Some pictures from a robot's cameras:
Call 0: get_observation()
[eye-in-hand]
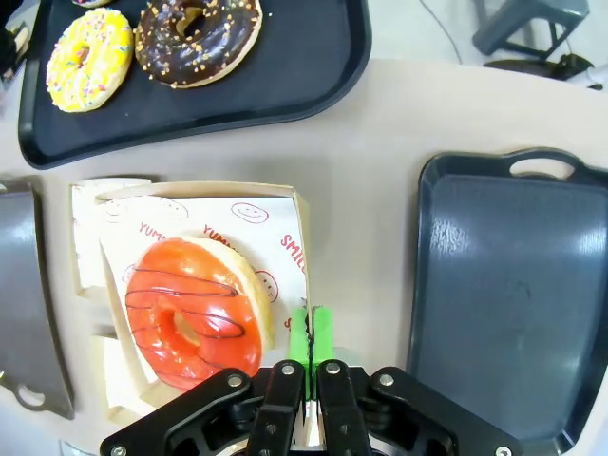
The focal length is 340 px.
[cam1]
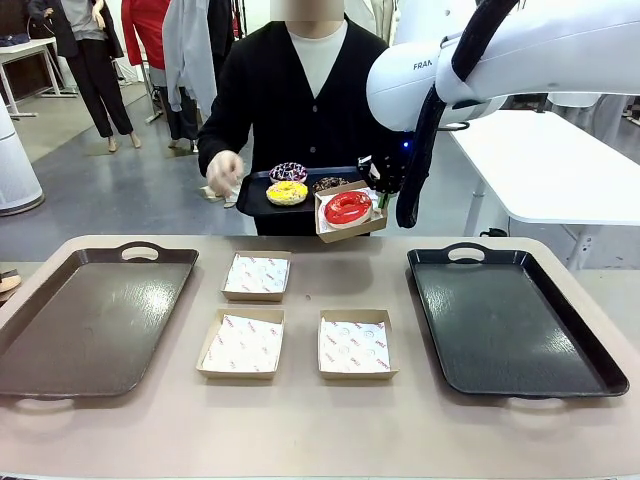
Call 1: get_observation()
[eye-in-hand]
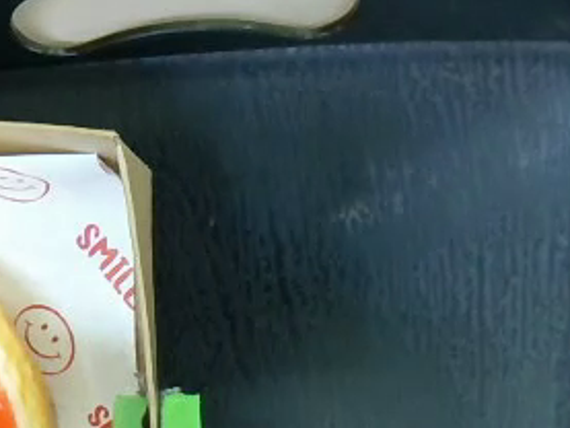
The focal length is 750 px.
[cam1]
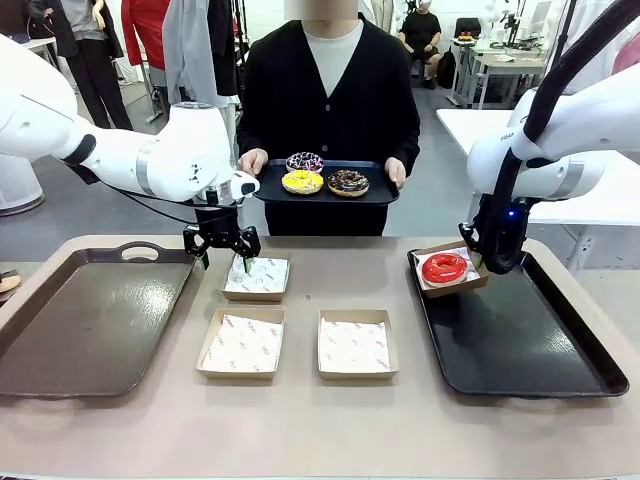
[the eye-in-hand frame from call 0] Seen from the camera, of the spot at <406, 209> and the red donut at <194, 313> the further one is the spot at <406, 209>.
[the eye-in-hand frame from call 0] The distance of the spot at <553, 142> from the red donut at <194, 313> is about 38.7 centimetres.
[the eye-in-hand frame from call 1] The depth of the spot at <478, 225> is 20.6 centimetres.
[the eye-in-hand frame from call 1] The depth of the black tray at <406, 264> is 20.6 centimetres.
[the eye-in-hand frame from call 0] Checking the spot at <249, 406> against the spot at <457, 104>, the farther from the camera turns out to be the spot at <457, 104>.
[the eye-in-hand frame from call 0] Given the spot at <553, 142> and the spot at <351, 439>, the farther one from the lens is the spot at <553, 142>.
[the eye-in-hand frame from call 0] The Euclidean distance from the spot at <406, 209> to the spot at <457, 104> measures 12.4 centimetres.
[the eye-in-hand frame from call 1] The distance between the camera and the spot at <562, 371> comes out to 21.9 centimetres.
